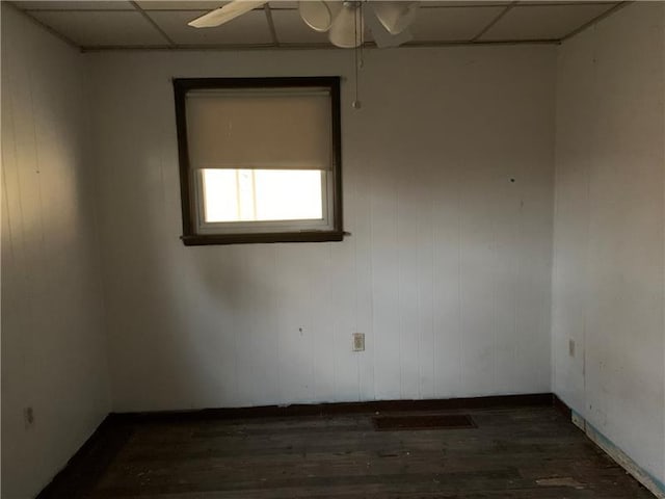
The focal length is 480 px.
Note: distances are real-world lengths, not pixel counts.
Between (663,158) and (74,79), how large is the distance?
9.85ft

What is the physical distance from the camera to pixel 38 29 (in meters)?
2.34

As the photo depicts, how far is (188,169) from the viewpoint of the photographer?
2898 millimetres

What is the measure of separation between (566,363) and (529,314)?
0.36 metres

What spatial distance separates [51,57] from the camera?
245 cm

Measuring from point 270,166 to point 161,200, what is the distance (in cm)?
69

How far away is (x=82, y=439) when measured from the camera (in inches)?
105

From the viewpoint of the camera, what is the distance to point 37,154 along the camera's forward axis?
2.30m

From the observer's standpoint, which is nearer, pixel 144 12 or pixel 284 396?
pixel 144 12

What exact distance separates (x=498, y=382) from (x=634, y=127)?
171cm

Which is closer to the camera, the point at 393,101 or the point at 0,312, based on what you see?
the point at 0,312

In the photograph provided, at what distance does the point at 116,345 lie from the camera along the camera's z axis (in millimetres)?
3016

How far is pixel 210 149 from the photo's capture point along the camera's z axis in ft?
9.52

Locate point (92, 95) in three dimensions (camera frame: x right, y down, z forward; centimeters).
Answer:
(-141, -91, 283)

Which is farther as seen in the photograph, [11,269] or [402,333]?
[402,333]

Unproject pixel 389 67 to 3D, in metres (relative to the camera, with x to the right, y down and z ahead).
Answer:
(0.34, -1.10, 2.90)

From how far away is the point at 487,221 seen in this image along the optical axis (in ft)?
9.90

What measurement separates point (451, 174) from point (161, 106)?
180cm

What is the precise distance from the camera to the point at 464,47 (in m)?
2.90

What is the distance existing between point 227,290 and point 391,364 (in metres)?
1.15

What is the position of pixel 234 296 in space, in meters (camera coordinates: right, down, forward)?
(-0.61, 0.30, 3.01)
